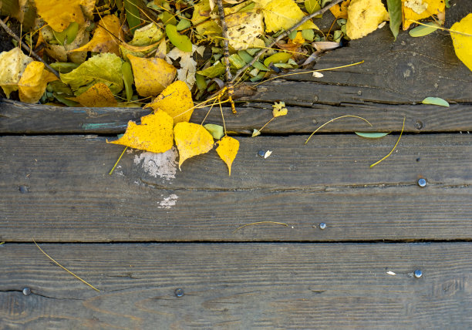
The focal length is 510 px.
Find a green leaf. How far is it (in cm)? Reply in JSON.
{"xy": [96, 73], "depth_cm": 65.8}
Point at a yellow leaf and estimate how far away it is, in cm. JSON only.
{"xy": [149, 133], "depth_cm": 61.3}
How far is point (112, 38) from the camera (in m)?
0.672
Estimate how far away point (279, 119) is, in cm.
64.3
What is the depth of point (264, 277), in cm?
63.6
